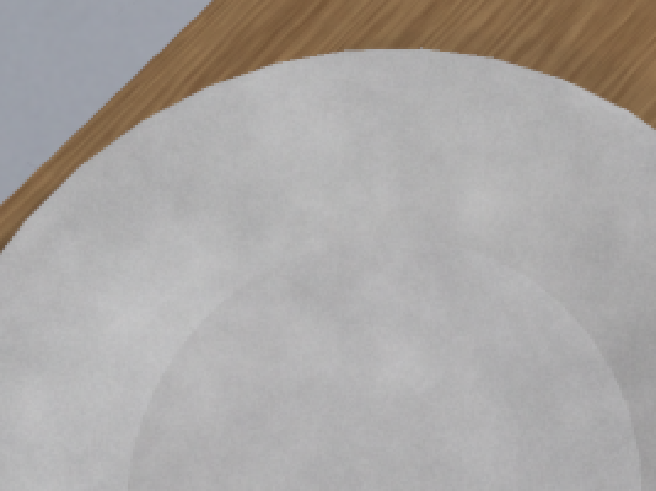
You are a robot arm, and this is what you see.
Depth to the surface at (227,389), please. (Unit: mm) Maybe 320 mm.
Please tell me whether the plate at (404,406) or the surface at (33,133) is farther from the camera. Farther: the surface at (33,133)
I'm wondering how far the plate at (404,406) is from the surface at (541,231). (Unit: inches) I get 2.4 in.
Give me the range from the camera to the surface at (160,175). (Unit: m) The depth is 0.328 m.
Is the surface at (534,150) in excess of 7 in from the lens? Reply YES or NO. YES
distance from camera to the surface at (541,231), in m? I'd say 0.314 m.
